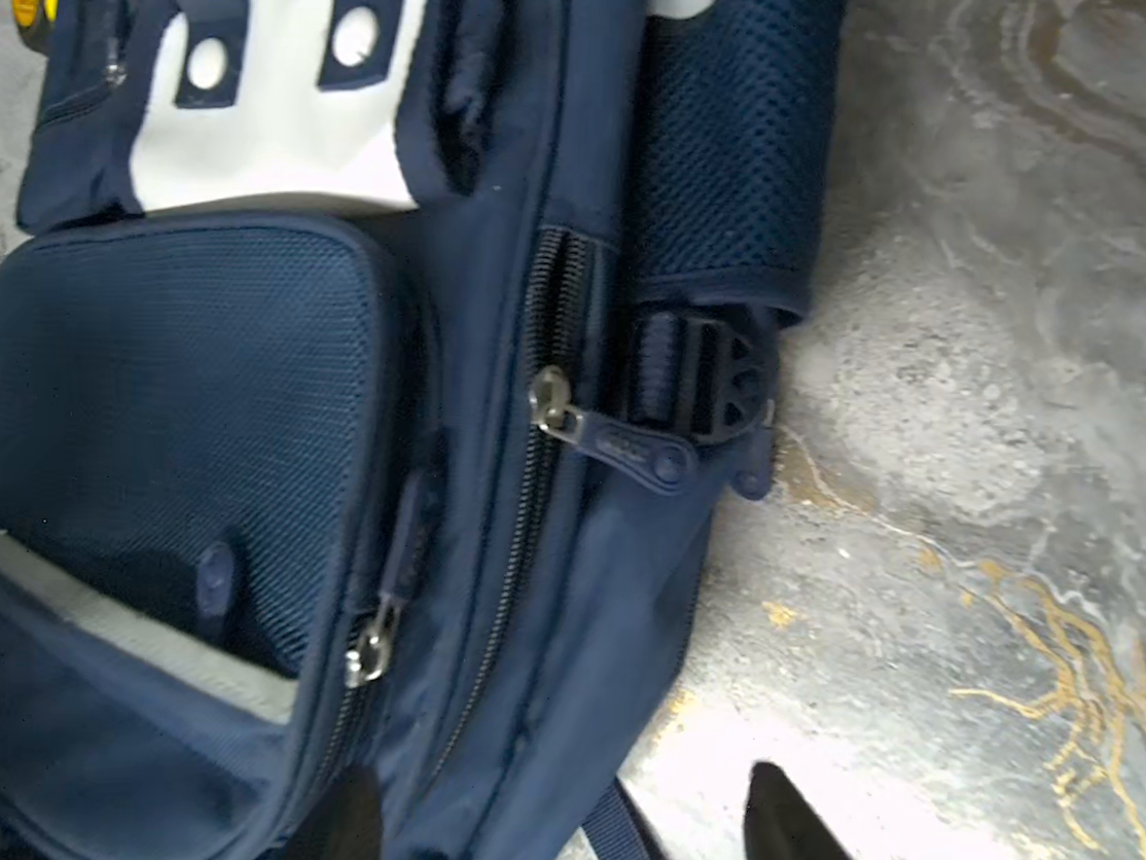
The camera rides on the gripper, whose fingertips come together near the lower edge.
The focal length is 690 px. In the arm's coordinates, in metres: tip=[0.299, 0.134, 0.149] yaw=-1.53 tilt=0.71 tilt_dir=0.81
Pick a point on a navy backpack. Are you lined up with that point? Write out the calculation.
Navy backpack: at (362, 421)
Where the gripper would land if lowered vertically: (803, 605)
Error right in the image ~ -0.077 m
Error up in the image ~ 0.052 m
Image right, in the arm's axes = (cos(yaw), sin(yaw)) = (cos(-1.53), sin(-1.53)) = (0.041, -0.999)
Image up, in the arm's axes = (-sin(yaw), cos(yaw)) = (0.999, 0.041)
Move = error right * image right + error up * image up = -0.077 * (0.041, -0.999) + 0.052 * (0.999, 0.041) = (0.049, 0.079) m
New position = tip + move = (0.299, 0.134) + (0.049, 0.079) = (0.348, 0.213) m
Distance to move = sqrt(0.049**2 + 0.079**2) = 0.093 m
Lined up (within 0.02 m)? 0.093 >= 0.02, so no
